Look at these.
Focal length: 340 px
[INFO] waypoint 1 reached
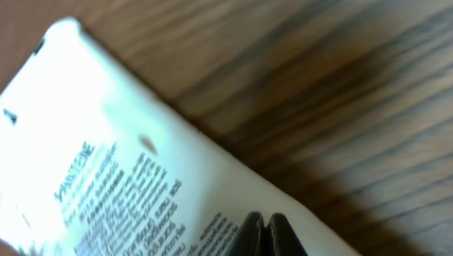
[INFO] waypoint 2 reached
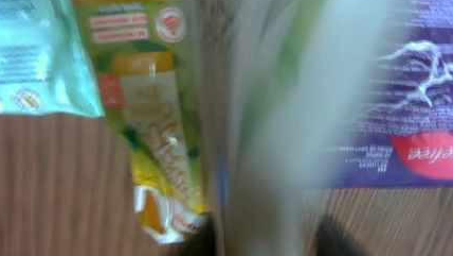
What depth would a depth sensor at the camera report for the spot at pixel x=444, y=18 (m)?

0.140

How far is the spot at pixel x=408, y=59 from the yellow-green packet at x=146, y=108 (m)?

0.119

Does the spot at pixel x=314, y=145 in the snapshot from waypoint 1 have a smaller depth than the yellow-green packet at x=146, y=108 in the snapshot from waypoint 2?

yep

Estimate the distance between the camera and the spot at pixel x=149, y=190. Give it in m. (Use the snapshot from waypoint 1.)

0.119

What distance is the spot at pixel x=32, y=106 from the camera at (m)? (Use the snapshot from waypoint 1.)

0.131

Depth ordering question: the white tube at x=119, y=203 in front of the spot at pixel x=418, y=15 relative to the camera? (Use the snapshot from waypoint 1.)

nope

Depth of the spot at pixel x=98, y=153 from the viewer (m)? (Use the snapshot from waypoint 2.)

0.215

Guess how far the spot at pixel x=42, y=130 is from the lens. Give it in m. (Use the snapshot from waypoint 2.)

0.209

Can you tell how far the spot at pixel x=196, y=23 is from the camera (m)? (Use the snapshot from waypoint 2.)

0.147

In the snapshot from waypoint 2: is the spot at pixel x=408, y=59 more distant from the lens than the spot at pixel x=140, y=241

nope

